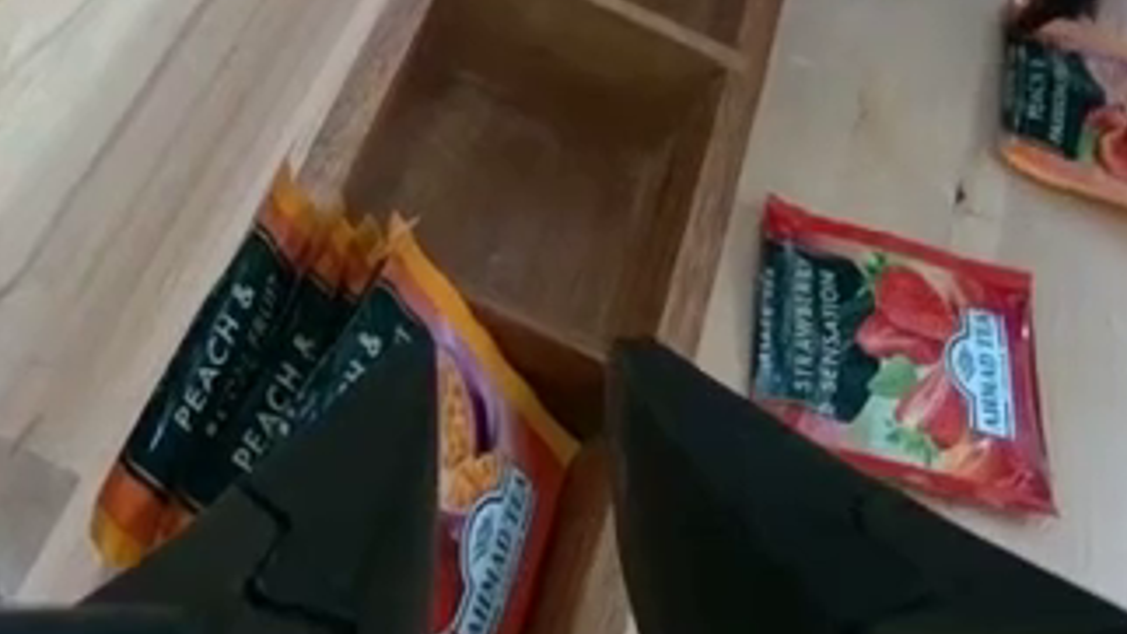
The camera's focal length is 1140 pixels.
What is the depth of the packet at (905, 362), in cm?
28.3
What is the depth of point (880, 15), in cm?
32.8
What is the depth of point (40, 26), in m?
0.259
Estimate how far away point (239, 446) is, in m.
0.165
